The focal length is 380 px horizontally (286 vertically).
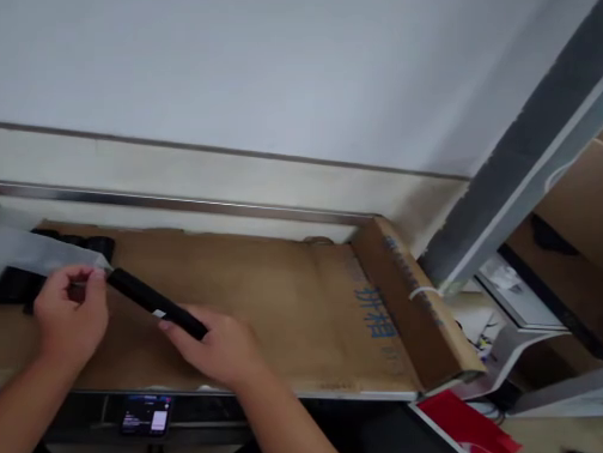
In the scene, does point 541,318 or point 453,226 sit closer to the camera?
point 453,226

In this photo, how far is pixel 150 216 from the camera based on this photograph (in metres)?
0.615

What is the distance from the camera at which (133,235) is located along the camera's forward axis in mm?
574

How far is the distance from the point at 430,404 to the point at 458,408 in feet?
0.214

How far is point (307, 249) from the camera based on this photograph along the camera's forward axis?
66.2 cm

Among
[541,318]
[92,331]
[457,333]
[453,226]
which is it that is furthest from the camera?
[541,318]

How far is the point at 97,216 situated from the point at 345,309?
440 mm

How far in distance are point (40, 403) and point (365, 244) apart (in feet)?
1.671

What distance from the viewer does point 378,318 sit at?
1.788 ft

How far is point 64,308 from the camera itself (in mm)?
338

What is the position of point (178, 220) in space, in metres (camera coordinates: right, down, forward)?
(-0.216, -0.014, 0.630)

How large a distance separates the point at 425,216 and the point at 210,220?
1.243 ft

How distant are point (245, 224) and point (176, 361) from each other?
34.0 centimetres

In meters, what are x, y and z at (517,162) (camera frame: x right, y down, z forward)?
(0.229, -0.090, 0.467)

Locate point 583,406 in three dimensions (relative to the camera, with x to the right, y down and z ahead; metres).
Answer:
(0.835, 0.729, 1.281)

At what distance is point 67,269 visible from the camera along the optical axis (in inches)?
14.54

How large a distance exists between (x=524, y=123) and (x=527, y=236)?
300 mm

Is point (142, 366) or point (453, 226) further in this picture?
point (453, 226)

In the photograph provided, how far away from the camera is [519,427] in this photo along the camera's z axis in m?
1.215

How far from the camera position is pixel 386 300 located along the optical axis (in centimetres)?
56.0

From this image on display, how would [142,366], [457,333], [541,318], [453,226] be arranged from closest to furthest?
[142,366]
[457,333]
[453,226]
[541,318]

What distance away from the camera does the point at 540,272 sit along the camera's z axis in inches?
25.53

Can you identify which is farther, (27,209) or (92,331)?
(27,209)
